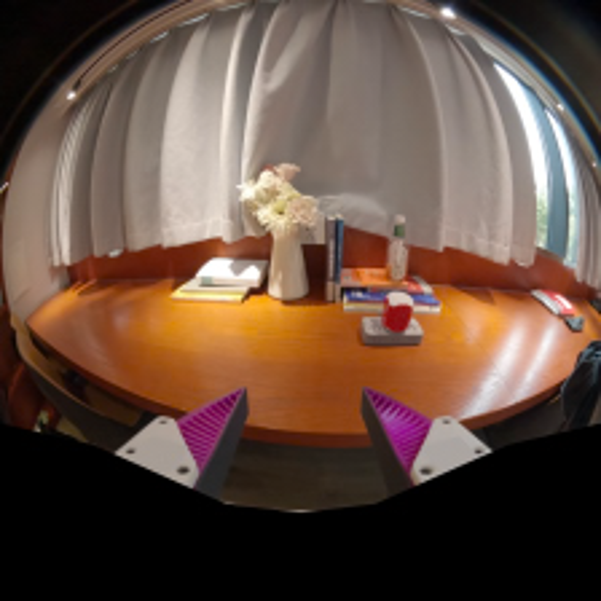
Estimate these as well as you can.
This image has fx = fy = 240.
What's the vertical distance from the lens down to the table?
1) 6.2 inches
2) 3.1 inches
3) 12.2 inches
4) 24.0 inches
3)
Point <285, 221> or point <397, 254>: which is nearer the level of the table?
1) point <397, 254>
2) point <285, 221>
1)
